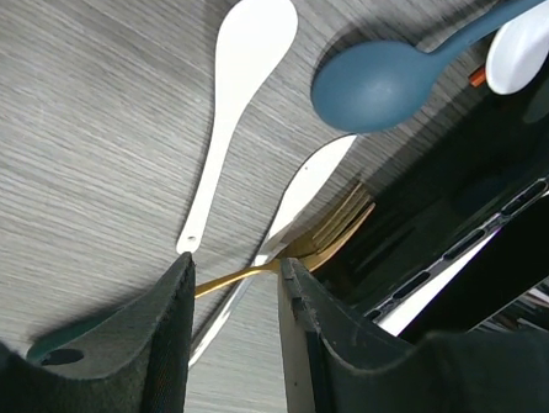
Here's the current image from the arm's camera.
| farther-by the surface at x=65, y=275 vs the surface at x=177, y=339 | 4.8 inches |
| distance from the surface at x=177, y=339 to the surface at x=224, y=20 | 3.9 inches |
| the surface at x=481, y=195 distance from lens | 7.2 inches |
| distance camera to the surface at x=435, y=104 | 8.2 inches |
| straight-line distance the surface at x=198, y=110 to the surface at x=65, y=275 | 4.1 inches |
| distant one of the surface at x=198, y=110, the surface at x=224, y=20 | The surface at x=198, y=110 |
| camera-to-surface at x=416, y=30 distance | 7.1 inches |
